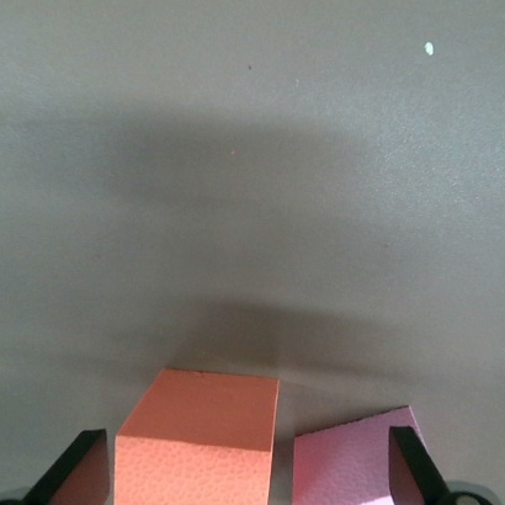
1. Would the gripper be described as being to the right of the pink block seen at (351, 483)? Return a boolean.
false
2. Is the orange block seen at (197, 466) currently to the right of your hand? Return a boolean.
false
